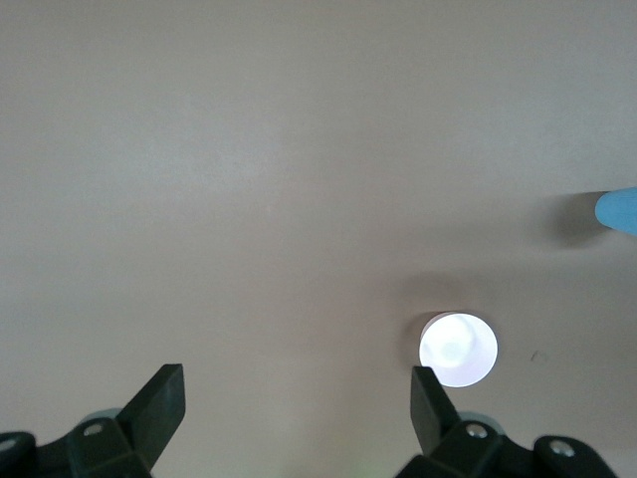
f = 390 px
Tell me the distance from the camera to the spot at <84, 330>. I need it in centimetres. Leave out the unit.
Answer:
64.7
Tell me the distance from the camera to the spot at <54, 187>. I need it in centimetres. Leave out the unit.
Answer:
61.5
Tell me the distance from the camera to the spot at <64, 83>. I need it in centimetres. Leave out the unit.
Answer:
59.1
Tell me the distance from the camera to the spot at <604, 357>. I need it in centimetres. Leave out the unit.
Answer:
62.1
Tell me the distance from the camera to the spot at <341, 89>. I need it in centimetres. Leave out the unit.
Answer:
57.7
